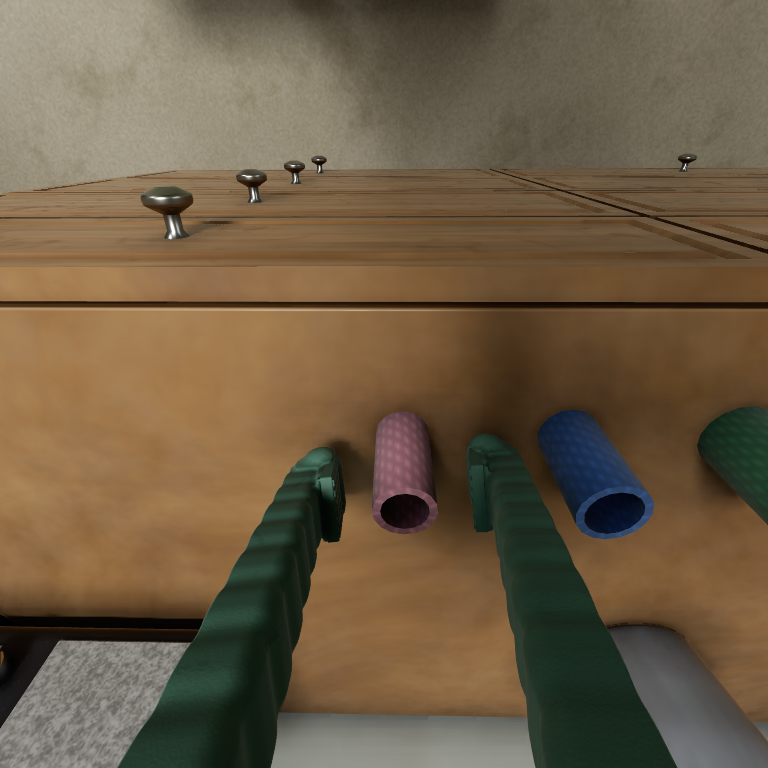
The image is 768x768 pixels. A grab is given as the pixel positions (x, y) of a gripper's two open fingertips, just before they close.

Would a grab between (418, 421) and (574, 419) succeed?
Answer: No

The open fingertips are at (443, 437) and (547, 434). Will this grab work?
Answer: No

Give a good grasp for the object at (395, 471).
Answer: [[355, 469], [452, 467]]

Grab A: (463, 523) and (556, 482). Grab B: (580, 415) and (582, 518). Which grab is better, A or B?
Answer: B

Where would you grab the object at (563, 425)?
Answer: [[537, 491], [642, 446]]

